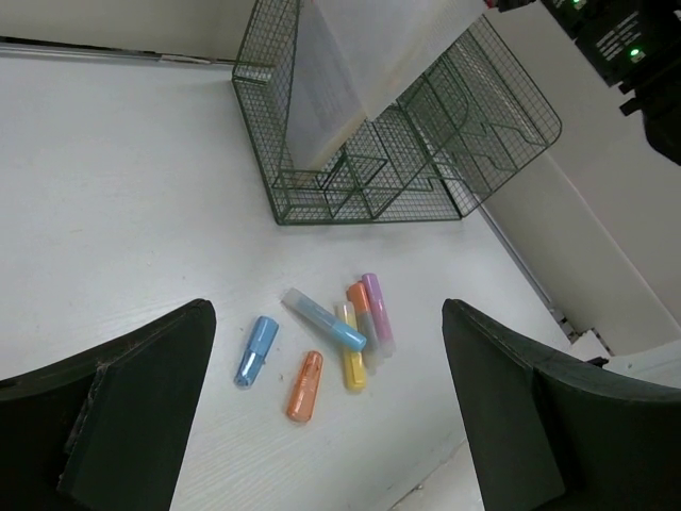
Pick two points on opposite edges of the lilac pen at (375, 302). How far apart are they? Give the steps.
Real size ≈ 11.8 cm
Edges: (368, 274), (390, 355)
Size in the image = √((390 - 368)² + (355 - 274)²) = 84 px
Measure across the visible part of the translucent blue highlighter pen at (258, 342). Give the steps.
Real size ≈ 8.4 cm
Edges: (240, 387), (269, 318)
Size in the image = √((269 - 240)² + (387 - 318)²) = 75 px
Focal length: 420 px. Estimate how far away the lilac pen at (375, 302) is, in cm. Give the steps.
Depth = focal length × real size / size in the image = 420 × 11.8 / 84 = 59.0 cm
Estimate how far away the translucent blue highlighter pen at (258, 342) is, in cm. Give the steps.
Depth = focal length × real size / size in the image = 420 × 8.4 / 75 = 47.0 cm
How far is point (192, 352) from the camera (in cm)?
12.8
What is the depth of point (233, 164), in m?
0.612
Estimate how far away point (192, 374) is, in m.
0.128
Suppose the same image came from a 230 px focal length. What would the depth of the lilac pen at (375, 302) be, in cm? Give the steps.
Depth = focal length × real size / size in the image = 230 × 11.8 / 84 = 32.3 cm
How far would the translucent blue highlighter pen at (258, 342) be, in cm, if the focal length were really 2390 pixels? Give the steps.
Depth = focal length × real size / size in the image = 2390 × 8.4 / 75 = 267.7 cm
